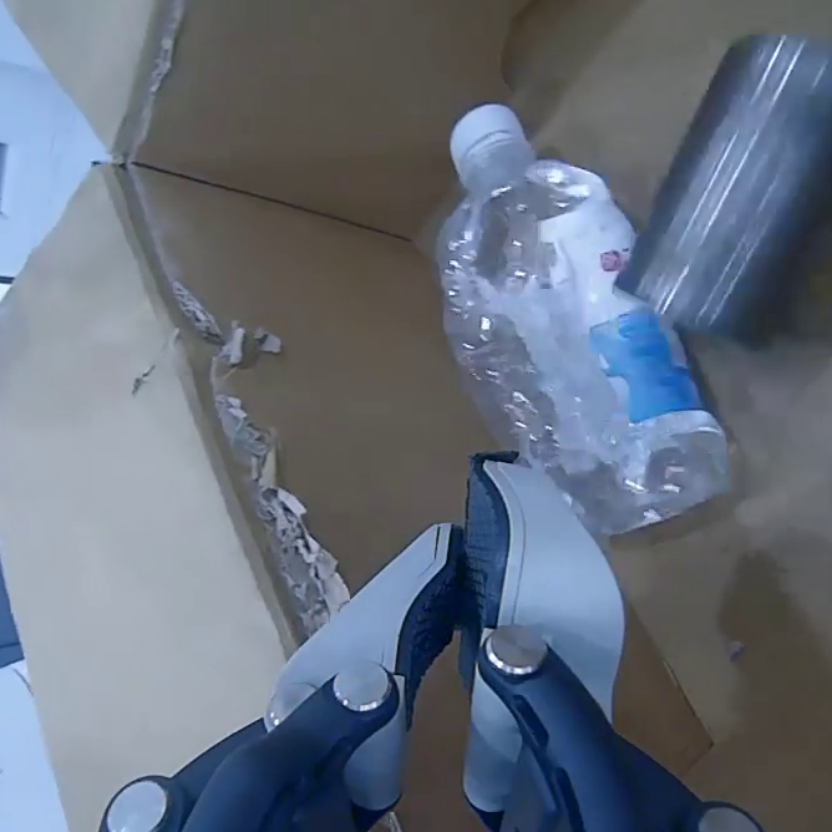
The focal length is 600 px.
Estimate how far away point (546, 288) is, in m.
0.24
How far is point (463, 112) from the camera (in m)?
0.28
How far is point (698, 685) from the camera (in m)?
0.24
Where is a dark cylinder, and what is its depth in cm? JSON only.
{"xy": [792, 123], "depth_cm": 15.0}
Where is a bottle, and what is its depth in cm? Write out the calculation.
Position in the image: (571, 365)
Edges: (466, 115), (647, 524)
Size in pixels = sqrt((647 - 466)**2 + (524 - 115)**2) = 447 px
Real size ~ 18.8 cm
Distance = focal length * real size / size in pixels = 600 * 18.8 / 447 = 25.2 cm
